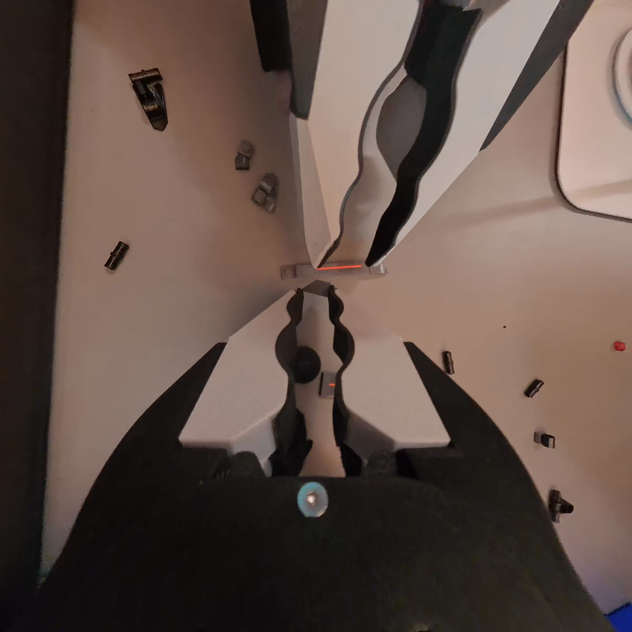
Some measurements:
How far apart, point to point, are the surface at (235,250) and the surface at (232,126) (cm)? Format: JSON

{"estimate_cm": 7.4}

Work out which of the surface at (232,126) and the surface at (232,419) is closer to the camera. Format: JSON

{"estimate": "surface at (232,419)"}

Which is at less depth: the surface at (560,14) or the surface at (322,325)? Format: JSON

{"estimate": "surface at (560,14)"}

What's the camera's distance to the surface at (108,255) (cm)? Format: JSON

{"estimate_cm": 14.7}

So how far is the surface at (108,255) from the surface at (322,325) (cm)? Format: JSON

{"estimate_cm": 12.8}

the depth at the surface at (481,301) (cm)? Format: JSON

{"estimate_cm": 19.7}

